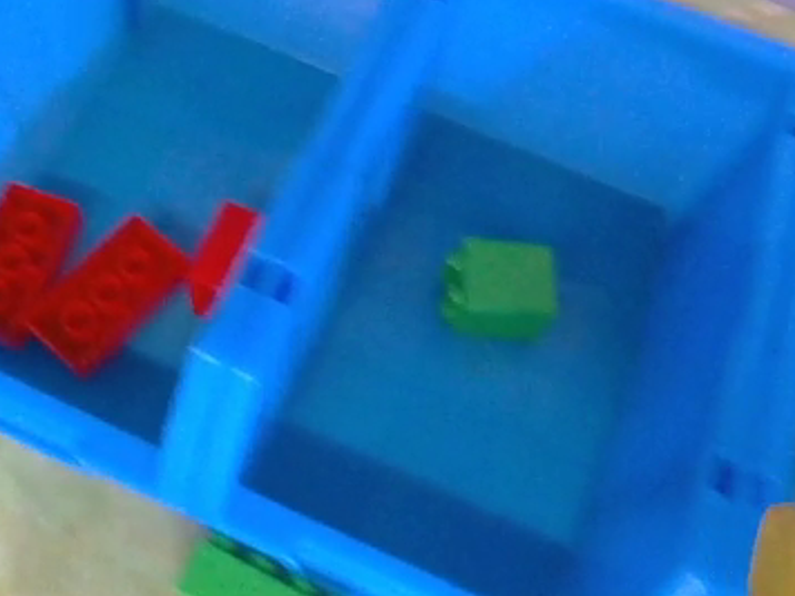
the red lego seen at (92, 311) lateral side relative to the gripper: Left
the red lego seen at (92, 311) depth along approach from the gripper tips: 0.234 metres
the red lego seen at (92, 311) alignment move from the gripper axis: 0.103 metres to the left, 0.109 metres down
